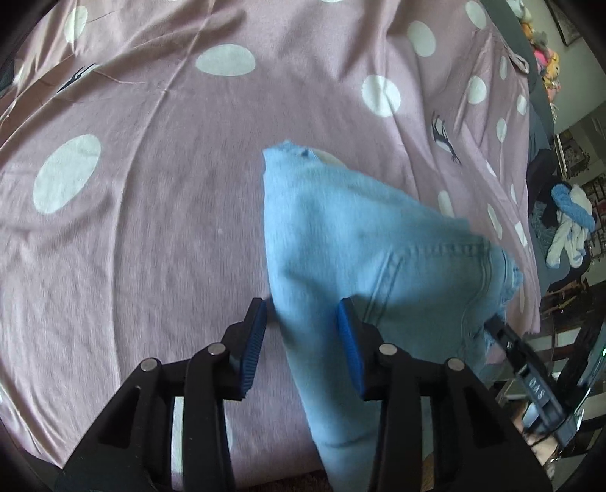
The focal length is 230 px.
Quick one: depth of the pink polka-dot sheet located at x=152, y=189? A rough figure will do. Say it as you would aloud.
Answer: five inches
Could you figure out which of the spot at pixel x=286, y=133 and the spot at pixel x=433, y=232 is farther away?
Answer: the spot at pixel x=286, y=133
What is the distance between the camera and the spot at pixel x=266, y=95? A rough figure will do. Say it as you would aloud.
Answer: seven inches
